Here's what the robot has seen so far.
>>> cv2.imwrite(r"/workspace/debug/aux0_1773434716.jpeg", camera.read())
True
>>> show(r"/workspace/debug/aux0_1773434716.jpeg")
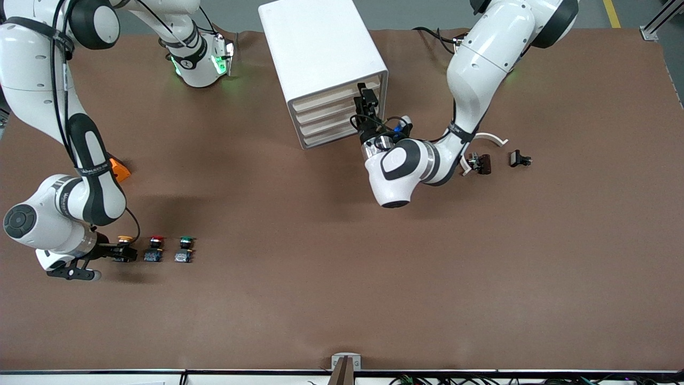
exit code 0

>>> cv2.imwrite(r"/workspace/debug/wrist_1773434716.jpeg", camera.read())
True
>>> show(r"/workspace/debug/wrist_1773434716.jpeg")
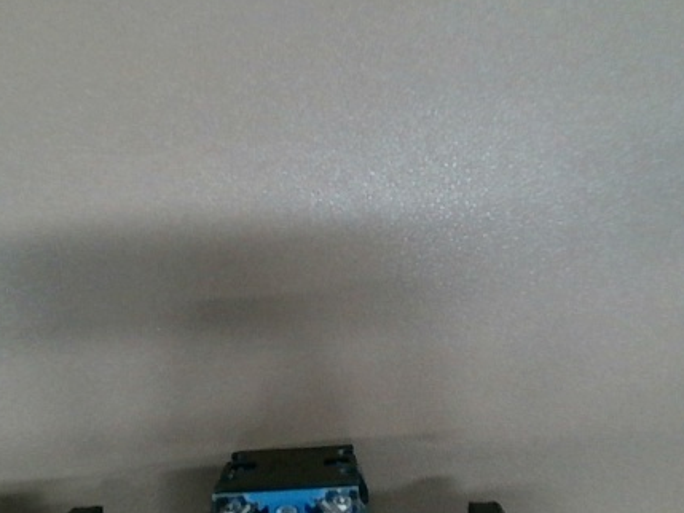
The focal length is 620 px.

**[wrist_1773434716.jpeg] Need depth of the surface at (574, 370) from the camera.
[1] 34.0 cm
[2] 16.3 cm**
[2]

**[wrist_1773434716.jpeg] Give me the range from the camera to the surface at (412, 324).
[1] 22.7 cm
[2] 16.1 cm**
[2]

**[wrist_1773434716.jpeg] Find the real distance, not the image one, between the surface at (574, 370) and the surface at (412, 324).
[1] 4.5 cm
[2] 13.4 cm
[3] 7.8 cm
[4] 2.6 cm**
[1]

